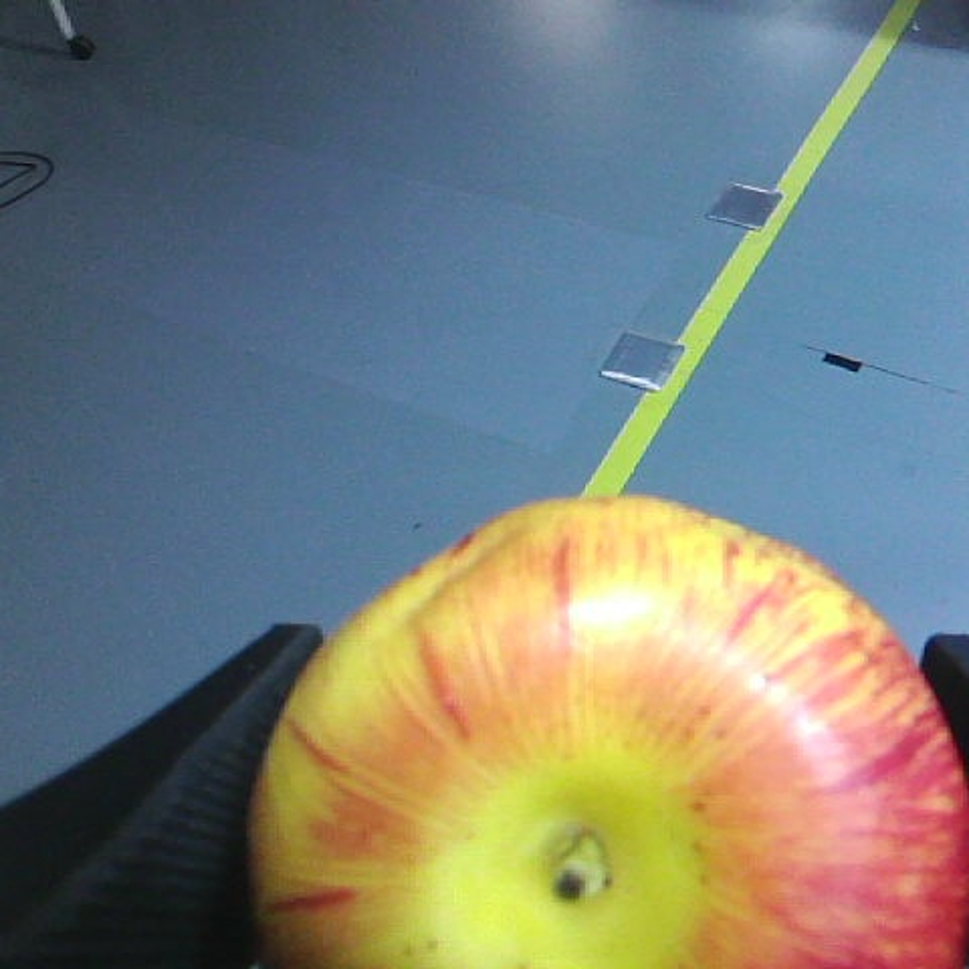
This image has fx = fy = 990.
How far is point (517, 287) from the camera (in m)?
1.868
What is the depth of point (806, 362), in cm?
167.1
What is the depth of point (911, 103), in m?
2.083
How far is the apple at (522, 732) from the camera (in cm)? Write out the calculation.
Actual size ≈ 6.6 cm
Endpoints: (275, 732), (947, 732)
Size in pixels = 947 - 275 = 672 px
Distance = focal length × actual size / size in pixels = 990 × 6.6 / 672 = 9.7 cm
